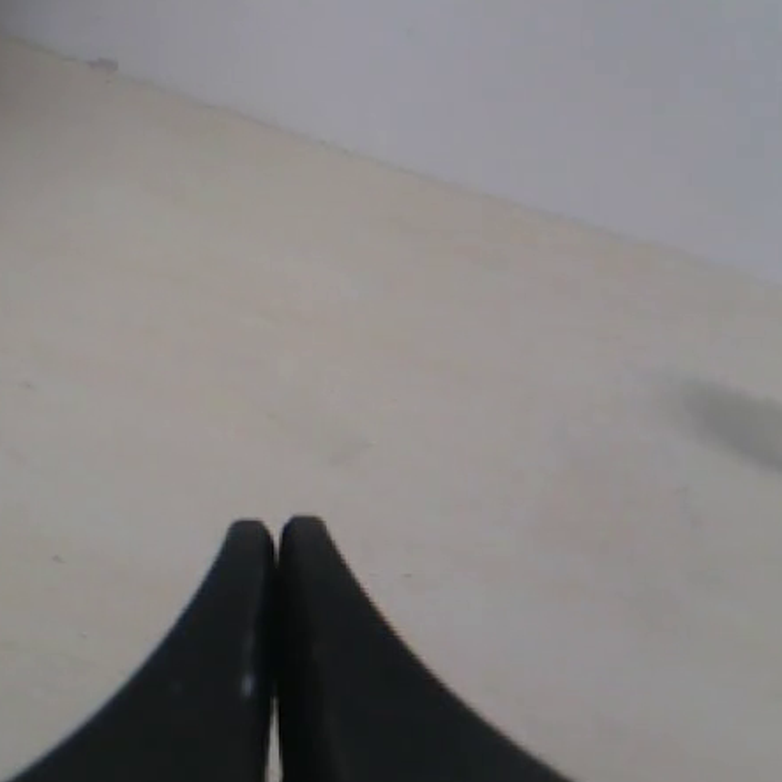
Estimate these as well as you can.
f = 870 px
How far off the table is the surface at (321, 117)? 1.0 inches
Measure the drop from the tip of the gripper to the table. 6.6 inches
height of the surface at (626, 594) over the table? 0.0 inches
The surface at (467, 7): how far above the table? 5.0 inches
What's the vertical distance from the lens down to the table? 10.3 inches
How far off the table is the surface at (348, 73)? 2.4 inches
